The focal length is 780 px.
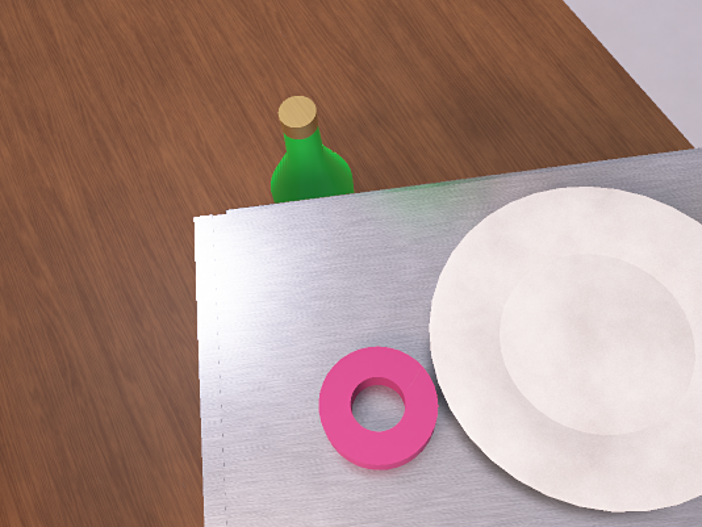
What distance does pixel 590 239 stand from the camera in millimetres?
500

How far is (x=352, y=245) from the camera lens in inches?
20.30

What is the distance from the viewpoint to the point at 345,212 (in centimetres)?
52.5

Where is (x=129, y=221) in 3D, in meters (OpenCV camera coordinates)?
(-0.265, -0.050, 0.914)

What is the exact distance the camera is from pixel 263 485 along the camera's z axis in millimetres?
457

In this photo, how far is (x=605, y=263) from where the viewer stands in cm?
49.7

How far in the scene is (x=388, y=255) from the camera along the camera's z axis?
51.1cm

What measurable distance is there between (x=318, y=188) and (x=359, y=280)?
0.19 meters

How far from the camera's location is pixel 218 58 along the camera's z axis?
1002 millimetres

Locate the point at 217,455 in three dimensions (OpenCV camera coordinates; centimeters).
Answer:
(-8.0, 11.5, 46.5)

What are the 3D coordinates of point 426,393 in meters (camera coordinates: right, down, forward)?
(0.044, 0.076, 0.455)

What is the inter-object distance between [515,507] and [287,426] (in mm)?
139

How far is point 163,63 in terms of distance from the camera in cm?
100.4

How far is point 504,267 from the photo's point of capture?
49.4 cm
